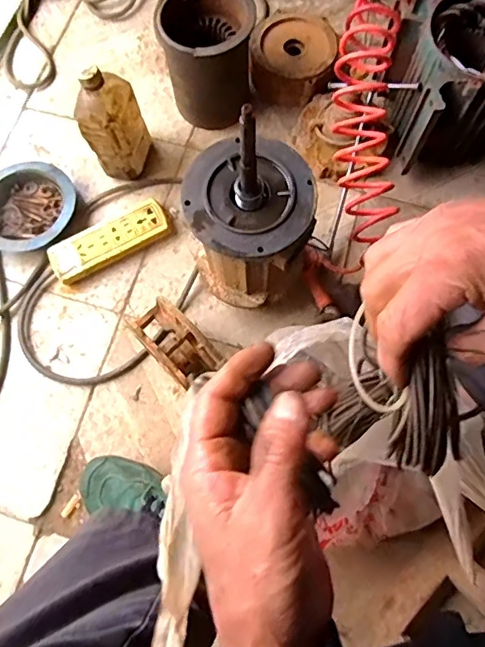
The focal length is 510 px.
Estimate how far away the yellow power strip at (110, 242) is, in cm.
79.2
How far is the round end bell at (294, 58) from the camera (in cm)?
88.7
